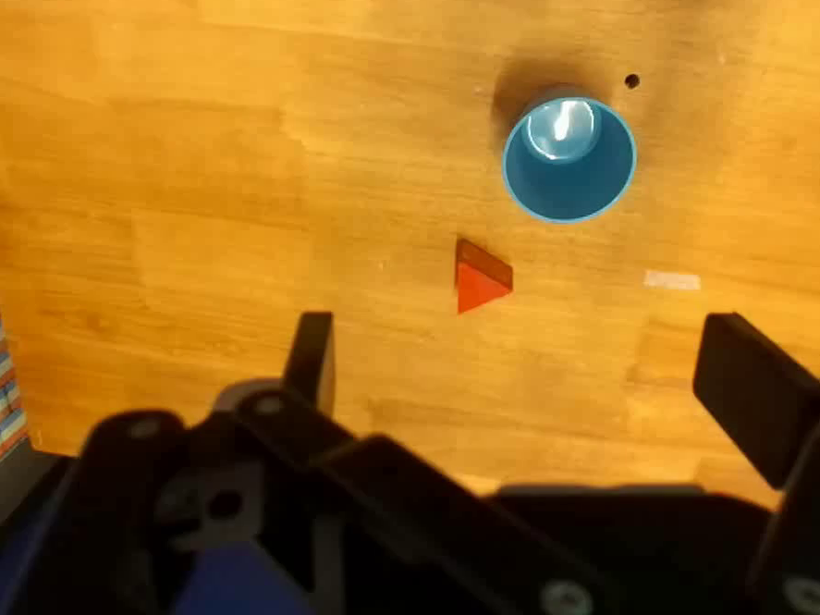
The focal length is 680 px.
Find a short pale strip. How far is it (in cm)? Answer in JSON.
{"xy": [671, 281], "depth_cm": 52.2}
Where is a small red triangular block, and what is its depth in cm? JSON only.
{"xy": [481, 279], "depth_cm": 50.6}
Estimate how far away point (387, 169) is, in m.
0.520
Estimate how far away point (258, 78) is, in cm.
50.7
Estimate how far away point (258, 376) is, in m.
0.630
